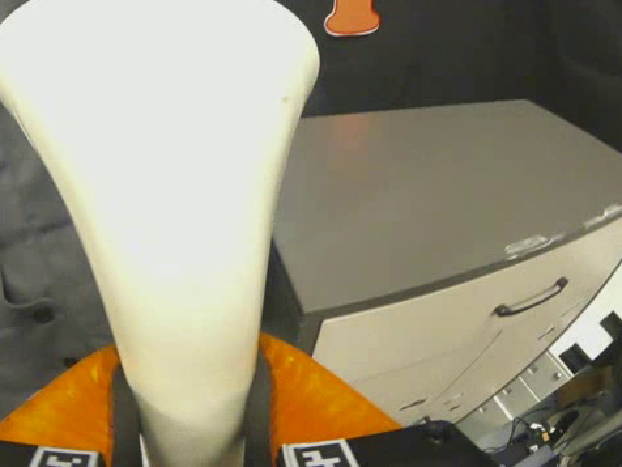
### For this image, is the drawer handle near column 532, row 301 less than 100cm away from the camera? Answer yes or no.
yes

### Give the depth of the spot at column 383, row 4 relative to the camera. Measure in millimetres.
~1008mm

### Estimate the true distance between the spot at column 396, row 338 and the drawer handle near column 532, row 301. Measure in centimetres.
~21.8cm

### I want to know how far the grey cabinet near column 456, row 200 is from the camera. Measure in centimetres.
~44.8cm

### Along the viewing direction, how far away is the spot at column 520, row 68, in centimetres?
~124.7cm

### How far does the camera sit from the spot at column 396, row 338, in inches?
~14.6in

